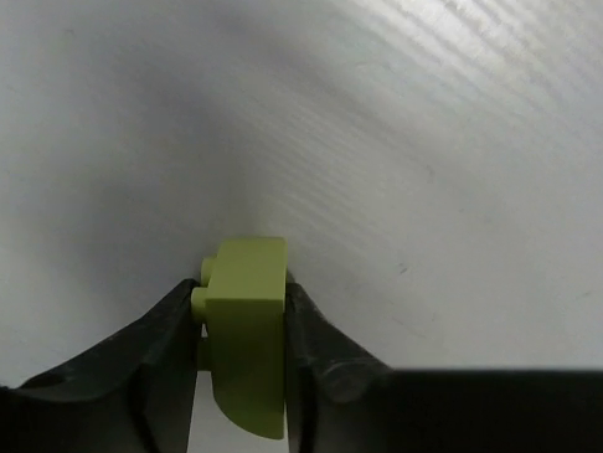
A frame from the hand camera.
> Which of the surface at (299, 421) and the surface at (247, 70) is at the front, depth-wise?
surface at (299, 421)
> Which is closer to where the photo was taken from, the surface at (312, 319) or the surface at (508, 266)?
surface at (312, 319)
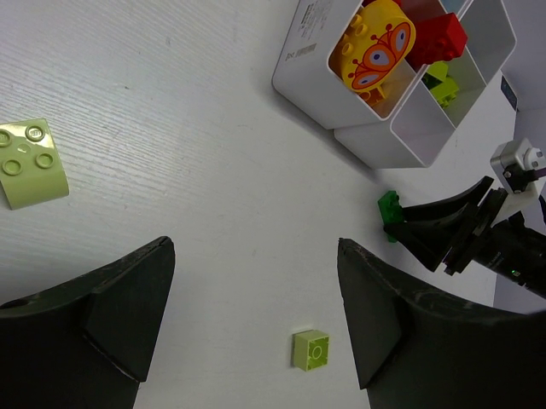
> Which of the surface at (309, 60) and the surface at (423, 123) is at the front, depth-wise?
surface at (309, 60)
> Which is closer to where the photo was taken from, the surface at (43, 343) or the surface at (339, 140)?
surface at (43, 343)
